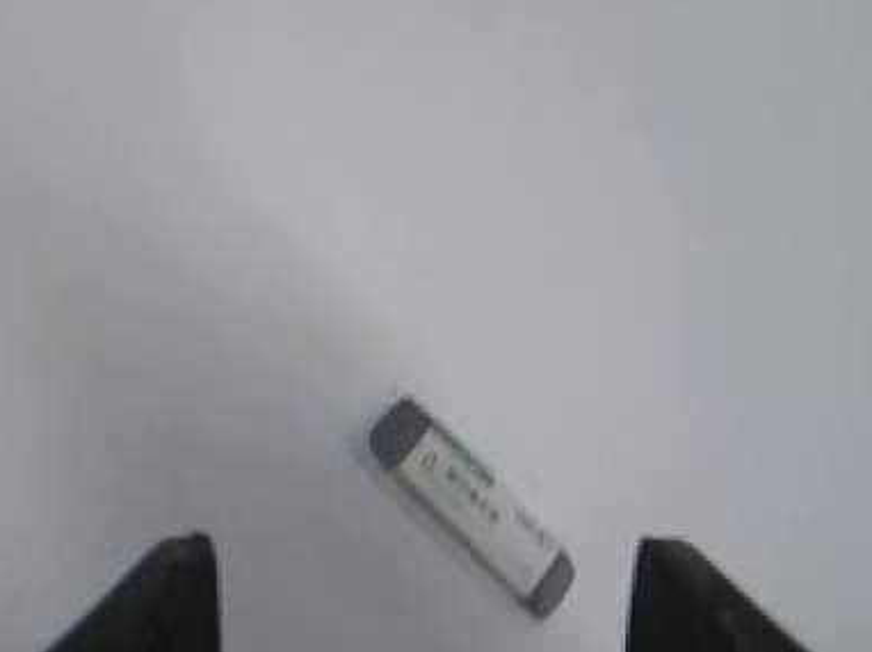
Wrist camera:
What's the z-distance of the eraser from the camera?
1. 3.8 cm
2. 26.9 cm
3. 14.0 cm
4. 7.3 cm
2
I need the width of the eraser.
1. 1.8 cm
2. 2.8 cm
1
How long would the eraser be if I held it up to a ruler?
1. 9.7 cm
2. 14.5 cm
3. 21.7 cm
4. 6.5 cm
4
